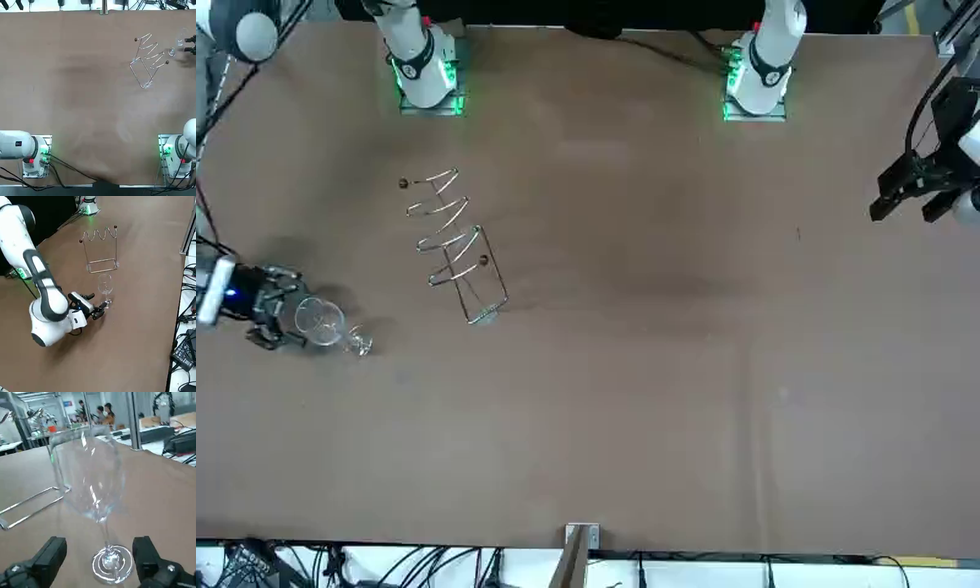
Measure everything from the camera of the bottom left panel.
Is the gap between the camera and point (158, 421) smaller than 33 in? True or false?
false

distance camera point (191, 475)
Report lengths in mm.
443 mm

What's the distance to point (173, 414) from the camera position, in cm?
139.3 cm

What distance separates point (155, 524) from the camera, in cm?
29.9 cm

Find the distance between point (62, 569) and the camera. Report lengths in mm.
257 mm

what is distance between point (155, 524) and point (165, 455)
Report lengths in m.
0.460 m

